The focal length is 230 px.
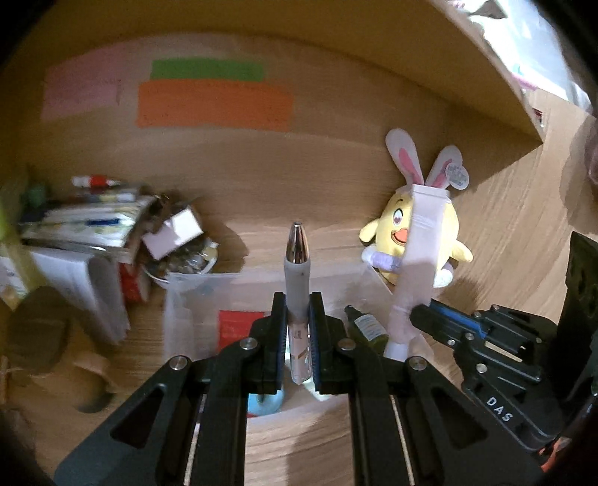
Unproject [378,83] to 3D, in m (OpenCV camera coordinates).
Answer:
(0.126, -0.247, 0.282)

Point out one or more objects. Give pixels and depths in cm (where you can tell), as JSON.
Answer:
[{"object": "bowl", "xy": [188, 261], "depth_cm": 26.7}, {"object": "dark green bottle", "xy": [368, 329], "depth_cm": 24.8}, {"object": "shelf", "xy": [411, 56]}, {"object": "lidded mug", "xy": [37, 325]}, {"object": "clear plastic bin", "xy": [187, 295]}]

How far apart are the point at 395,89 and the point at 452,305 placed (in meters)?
0.41

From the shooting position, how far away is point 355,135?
1.078ft

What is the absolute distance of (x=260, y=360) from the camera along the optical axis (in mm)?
75

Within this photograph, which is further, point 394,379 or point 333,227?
point 333,227

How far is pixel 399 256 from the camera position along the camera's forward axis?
1.128ft

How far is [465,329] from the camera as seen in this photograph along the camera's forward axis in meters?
0.11

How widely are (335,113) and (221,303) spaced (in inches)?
11.94

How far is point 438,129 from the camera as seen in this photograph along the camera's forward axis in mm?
359

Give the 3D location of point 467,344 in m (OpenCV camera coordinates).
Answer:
(0.103, 0.063, 0.102)

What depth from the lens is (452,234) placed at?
31.6 cm

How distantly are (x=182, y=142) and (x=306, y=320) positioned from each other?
0.884ft

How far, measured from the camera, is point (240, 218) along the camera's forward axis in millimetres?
348

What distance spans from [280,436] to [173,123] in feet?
1.24

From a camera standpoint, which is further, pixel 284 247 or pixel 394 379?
pixel 284 247

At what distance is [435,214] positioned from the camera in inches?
4.89

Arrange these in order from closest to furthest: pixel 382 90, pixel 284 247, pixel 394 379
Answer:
pixel 394 379 < pixel 382 90 < pixel 284 247
